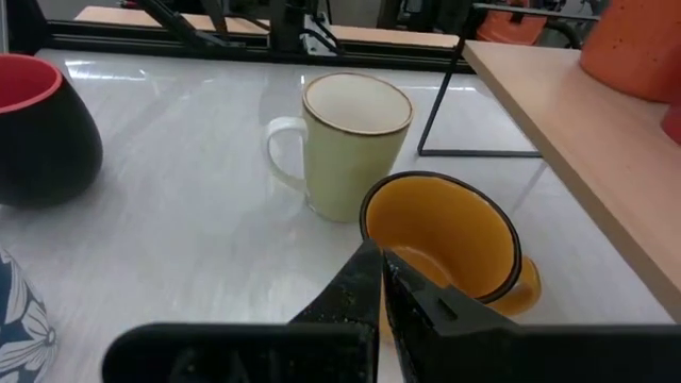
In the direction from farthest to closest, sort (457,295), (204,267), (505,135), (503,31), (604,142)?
1. (503,31)
2. (505,135)
3. (204,267)
4. (604,142)
5. (457,295)

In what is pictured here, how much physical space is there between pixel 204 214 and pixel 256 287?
0.315ft

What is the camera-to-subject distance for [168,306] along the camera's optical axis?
0.268 m

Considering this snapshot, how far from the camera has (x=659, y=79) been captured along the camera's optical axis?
11.03 inches

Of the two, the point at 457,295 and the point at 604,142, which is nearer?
the point at 457,295

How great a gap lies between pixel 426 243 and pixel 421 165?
5.66 inches

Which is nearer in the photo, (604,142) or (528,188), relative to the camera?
(604,142)

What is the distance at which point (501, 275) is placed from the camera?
22.2cm

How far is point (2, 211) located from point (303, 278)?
0.275 m

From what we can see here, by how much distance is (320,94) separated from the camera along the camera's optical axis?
0.291 meters

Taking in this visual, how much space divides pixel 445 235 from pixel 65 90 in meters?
0.332

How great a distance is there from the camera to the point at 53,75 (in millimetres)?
282

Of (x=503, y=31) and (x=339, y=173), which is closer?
(x=339, y=173)

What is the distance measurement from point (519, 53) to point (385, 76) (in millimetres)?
270

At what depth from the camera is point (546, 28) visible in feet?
8.782

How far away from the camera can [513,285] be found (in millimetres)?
204

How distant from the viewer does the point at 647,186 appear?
210 millimetres

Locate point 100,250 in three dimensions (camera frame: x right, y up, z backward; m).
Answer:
(-0.206, -0.048, -0.292)

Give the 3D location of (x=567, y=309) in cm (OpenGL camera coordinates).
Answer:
(21.0, -10.7, -31.7)

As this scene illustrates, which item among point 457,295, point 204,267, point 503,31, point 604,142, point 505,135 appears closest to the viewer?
point 457,295

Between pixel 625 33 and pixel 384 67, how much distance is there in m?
0.357

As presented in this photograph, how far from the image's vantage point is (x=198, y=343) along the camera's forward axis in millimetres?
37

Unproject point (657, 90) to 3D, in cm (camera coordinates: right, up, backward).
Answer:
(26.4, 8.6, -28.6)
